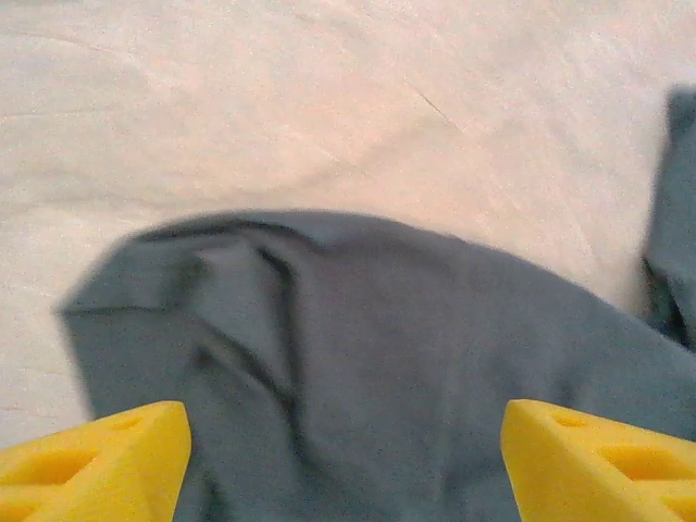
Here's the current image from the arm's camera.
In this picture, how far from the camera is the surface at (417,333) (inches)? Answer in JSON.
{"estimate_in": 8.8}
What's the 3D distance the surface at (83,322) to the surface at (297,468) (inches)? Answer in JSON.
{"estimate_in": 4.6}
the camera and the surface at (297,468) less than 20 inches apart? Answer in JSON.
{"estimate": true}
